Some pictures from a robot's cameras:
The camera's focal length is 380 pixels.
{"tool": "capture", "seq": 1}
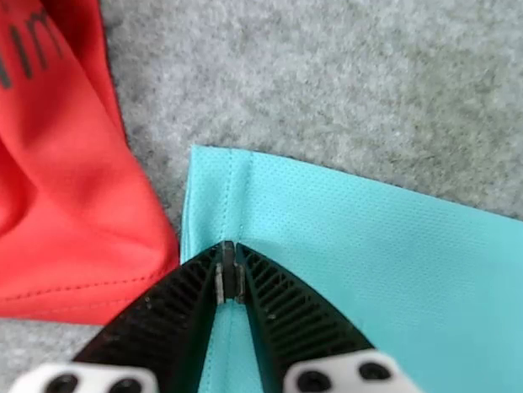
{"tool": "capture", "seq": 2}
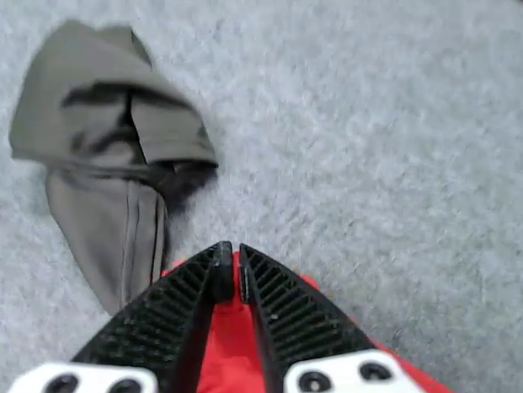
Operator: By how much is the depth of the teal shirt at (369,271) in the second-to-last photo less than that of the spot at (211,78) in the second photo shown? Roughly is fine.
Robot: 17 cm
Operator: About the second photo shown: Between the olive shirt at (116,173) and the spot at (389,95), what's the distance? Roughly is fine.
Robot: 21 cm
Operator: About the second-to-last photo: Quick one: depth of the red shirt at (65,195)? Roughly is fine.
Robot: 10 cm
